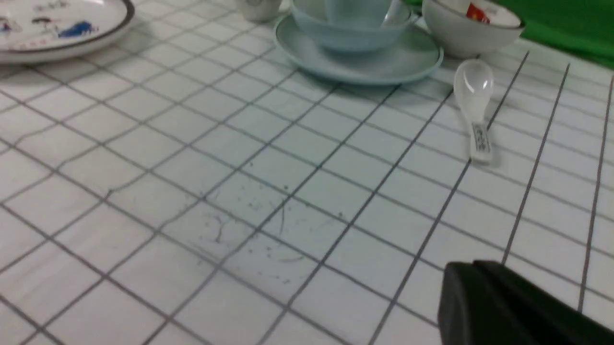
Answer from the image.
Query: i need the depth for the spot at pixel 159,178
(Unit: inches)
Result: ~12.3 in
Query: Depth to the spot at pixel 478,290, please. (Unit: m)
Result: ~0.094 m
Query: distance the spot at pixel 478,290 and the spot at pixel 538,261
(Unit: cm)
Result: ~22.6 cm
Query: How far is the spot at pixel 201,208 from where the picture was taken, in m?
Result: ~0.294 m
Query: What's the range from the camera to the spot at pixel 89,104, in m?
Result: ~0.372 m
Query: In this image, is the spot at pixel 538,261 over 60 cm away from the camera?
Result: no
